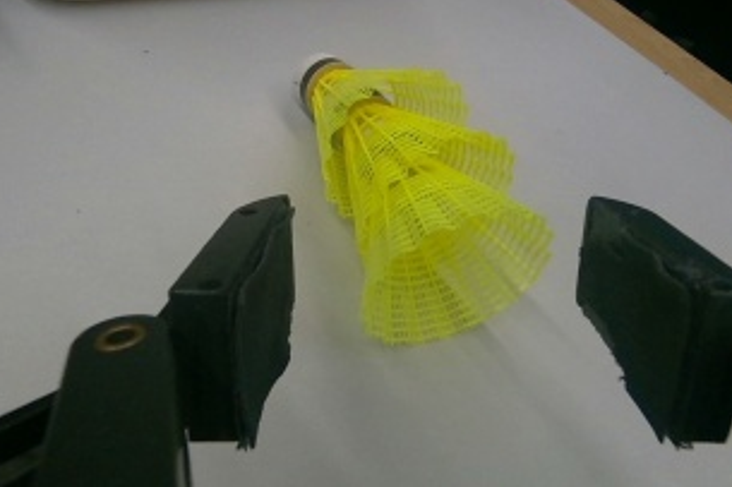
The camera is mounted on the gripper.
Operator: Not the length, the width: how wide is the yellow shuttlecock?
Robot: About 6.6 centimetres.
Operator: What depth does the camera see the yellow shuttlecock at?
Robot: About 19.4 centimetres.
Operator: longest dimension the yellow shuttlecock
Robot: About 9.9 centimetres.
